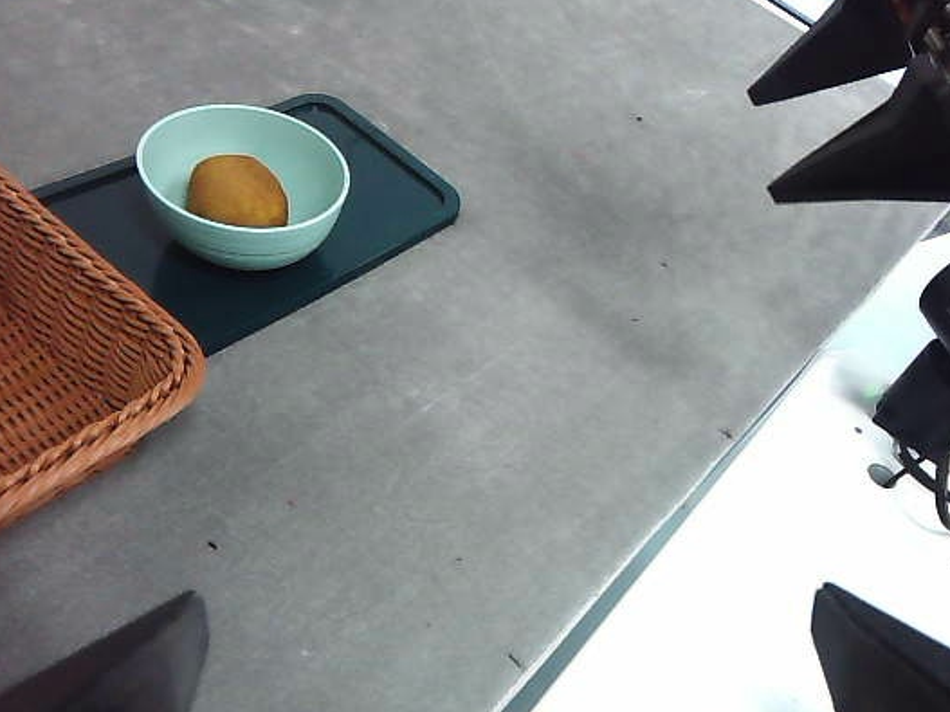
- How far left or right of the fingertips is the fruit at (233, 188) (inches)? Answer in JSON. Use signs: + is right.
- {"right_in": -7}
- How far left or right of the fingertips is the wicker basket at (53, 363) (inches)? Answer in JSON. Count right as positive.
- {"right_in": -9}
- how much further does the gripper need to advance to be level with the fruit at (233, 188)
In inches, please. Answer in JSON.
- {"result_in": 16}
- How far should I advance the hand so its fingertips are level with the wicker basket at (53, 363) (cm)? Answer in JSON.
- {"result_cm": 30}
